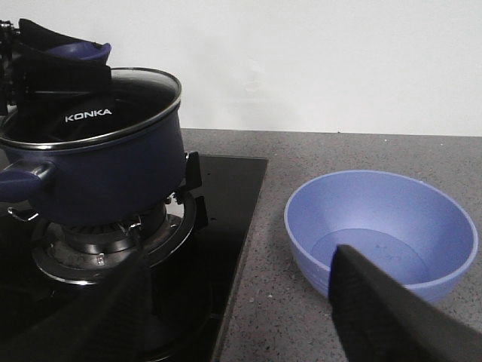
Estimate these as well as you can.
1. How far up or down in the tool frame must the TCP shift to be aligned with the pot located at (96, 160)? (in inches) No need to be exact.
Go 1 inch down.
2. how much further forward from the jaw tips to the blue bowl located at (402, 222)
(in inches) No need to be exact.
Estimated 9 inches.
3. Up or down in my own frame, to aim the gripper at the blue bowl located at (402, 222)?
Go down.
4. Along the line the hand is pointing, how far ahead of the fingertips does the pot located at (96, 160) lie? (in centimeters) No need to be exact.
About 18 centimeters along the axis.
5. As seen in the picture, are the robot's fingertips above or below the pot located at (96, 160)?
In the picture, the robot's fingertips are below the pot located at (96, 160).
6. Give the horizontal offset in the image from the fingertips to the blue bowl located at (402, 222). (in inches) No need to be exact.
Close to 6 inches to the right.
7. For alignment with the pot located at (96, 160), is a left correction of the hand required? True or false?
true
